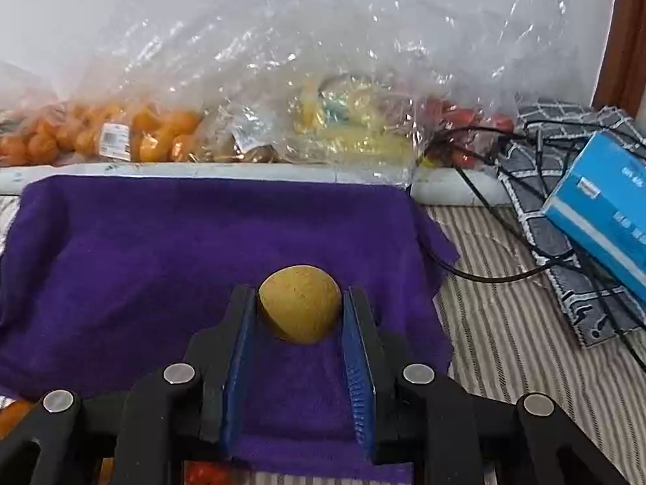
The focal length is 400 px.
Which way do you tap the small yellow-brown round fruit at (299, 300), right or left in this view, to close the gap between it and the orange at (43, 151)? left
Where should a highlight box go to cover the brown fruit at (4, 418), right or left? left
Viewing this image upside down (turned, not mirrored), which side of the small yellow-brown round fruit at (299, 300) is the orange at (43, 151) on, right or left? right
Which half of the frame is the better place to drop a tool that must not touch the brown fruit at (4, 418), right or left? right
